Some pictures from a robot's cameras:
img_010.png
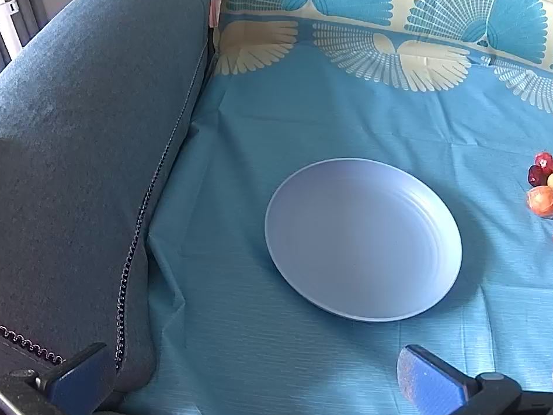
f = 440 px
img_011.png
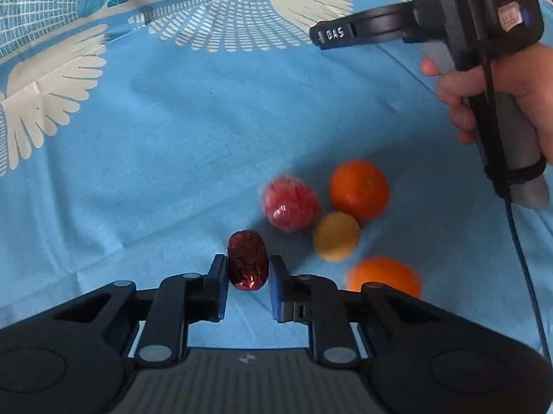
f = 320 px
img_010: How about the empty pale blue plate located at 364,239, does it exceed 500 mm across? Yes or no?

no

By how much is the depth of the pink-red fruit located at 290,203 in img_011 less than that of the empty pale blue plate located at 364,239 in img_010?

271 mm

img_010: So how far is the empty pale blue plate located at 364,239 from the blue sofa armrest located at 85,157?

279 mm

